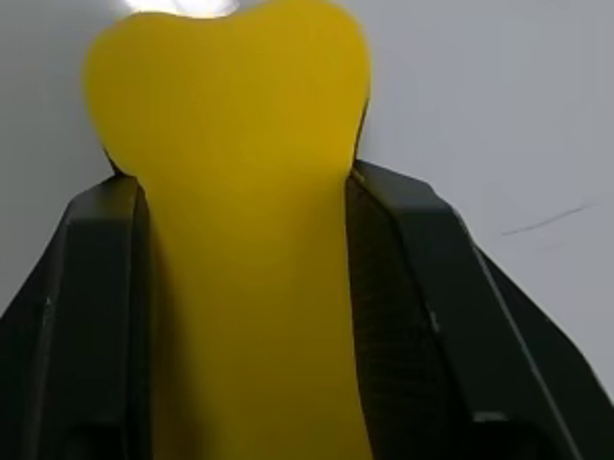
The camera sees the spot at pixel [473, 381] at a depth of 7 cm.
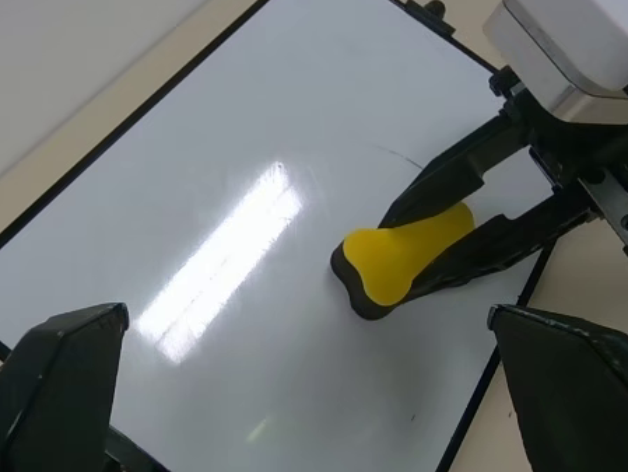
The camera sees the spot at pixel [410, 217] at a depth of 24 cm.
